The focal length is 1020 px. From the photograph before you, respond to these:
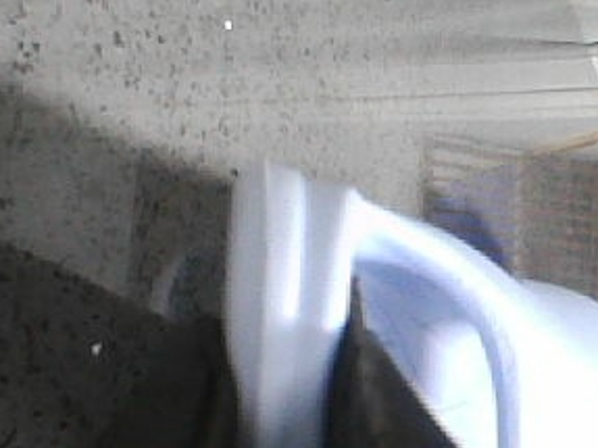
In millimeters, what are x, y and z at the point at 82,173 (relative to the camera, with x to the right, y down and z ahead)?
(-40, -9, 189)

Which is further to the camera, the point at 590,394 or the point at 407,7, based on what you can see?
the point at 407,7

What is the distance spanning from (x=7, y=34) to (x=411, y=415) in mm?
104

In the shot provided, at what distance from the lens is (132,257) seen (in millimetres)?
207

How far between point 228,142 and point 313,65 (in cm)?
6.5

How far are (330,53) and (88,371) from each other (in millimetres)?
158

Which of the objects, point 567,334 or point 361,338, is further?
point 567,334

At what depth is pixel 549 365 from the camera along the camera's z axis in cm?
17.3

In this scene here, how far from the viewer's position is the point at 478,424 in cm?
20.1

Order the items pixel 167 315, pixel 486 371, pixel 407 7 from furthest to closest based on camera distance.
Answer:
pixel 407 7 > pixel 167 315 > pixel 486 371

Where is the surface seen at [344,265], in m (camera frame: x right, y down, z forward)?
(0.005, 0.005, 0.123)

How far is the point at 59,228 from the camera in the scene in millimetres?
183

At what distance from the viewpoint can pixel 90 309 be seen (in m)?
0.193

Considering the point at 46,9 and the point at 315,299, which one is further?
the point at 46,9

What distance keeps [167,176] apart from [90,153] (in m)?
0.031

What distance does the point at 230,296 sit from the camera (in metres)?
0.121

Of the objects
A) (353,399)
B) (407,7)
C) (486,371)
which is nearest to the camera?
(353,399)

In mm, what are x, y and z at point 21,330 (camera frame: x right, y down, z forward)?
(-47, 18, 173)

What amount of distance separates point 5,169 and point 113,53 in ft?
0.135

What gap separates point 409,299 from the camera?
18.6 cm

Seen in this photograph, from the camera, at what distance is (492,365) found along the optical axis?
168 mm

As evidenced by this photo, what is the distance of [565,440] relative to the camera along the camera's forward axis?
0.177 m

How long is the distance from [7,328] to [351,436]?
8.9cm
